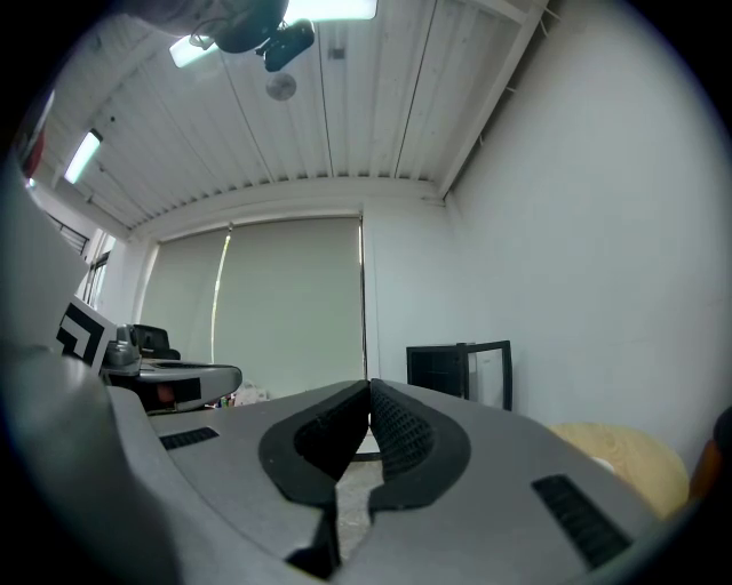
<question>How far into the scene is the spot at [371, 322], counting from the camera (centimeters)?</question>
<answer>154 centimeters</answer>
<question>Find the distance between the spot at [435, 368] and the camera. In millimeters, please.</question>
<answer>1084 millimeters</answer>
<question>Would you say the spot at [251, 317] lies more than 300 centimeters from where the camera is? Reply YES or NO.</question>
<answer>NO</answer>
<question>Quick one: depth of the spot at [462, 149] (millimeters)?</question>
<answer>1275 millimeters</answer>
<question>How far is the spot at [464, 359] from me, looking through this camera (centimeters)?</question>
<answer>83 centimeters</answer>
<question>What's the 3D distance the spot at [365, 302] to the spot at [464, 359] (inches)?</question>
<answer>38 inches</answer>
